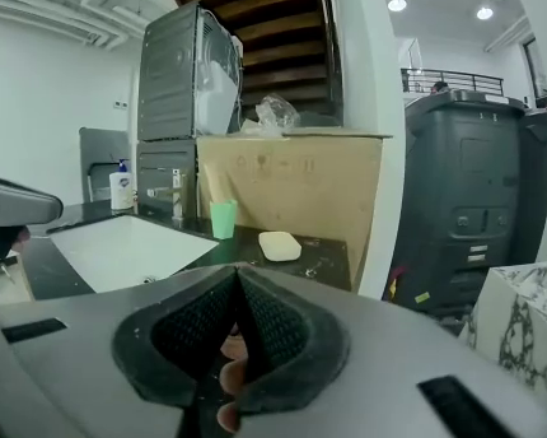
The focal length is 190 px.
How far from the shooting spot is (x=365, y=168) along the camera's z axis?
0.43 meters

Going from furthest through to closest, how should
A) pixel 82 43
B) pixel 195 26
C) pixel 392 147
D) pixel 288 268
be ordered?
pixel 82 43, pixel 195 26, pixel 392 147, pixel 288 268

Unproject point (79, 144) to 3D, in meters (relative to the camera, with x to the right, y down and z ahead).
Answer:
(-2.210, -0.737, 1.420)

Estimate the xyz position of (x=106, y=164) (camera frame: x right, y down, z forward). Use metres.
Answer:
(-1.948, -0.544, 1.683)

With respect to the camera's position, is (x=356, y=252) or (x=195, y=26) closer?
(x=356, y=252)

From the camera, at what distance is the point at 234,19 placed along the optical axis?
114.6 centimetres

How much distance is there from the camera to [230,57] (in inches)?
37.90

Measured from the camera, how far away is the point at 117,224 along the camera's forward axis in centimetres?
52.6

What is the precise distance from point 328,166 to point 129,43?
327.4cm

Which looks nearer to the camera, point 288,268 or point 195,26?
point 288,268

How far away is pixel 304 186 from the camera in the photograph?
0.48m

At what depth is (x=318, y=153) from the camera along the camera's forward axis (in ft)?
1.42

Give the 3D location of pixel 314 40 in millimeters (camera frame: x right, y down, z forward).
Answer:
(481, -1636, 1354)

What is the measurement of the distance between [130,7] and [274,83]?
186.9cm

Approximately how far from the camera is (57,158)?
4.018 feet

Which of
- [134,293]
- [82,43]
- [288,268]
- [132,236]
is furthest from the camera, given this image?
[82,43]

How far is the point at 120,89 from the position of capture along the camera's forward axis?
5.553 feet

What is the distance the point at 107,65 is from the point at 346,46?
2817 millimetres

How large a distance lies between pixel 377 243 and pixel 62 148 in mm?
2793

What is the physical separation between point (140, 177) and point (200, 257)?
97.4 centimetres

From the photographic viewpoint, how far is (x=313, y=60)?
1575mm

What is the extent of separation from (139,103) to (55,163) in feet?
5.05

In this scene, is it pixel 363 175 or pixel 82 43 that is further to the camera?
pixel 82 43
